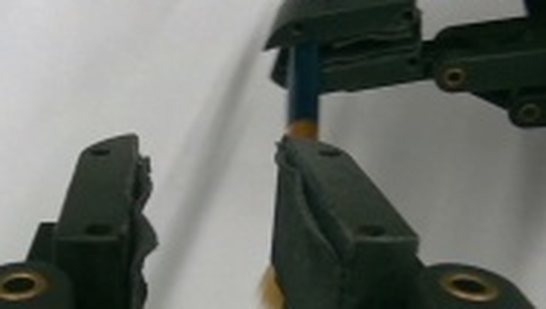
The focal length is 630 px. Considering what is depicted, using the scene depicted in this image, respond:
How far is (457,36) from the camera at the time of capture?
0.599 feet

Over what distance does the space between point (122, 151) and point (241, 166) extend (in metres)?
0.124

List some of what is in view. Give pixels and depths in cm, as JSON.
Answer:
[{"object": "stick", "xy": [304, 88], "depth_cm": 17.8}]

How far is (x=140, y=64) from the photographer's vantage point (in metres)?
0.248

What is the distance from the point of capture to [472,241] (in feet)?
0.735

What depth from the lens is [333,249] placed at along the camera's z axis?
8.6 cm

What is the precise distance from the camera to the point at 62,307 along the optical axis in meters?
0.069

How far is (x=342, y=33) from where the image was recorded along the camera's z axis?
0.173 meters

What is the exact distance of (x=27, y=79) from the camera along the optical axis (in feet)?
0.781

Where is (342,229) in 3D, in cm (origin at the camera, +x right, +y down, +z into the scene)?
(0.9, 1.0, 8.3)

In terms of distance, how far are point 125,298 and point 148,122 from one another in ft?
0.523

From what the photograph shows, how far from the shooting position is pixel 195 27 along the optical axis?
0.262 m

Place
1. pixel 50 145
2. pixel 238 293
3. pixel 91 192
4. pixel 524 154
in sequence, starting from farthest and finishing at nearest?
pixel 524 154 > pixel 50 145 > pixel 238 293 > pixel 91 192

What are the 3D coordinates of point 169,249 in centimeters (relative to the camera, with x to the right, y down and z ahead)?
(-3.5, 3.2, 20.7)

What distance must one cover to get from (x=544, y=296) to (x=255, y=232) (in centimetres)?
9.5

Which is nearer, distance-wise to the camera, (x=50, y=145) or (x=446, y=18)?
(x=50, y=145)

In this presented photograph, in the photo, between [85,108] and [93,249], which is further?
[85,108]

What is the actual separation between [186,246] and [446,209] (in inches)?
3.60
